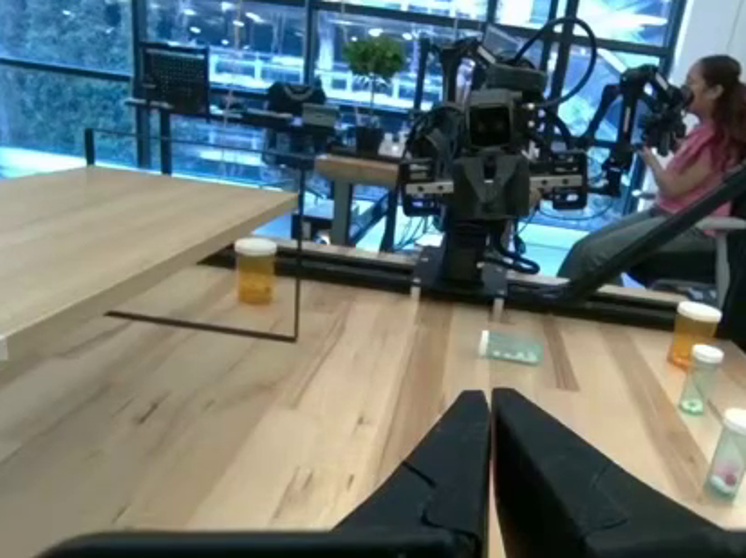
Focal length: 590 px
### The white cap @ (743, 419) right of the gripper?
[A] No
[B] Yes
B

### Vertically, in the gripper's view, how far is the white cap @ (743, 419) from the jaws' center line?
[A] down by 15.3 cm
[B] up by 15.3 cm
A

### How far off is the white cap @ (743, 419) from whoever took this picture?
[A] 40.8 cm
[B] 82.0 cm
A

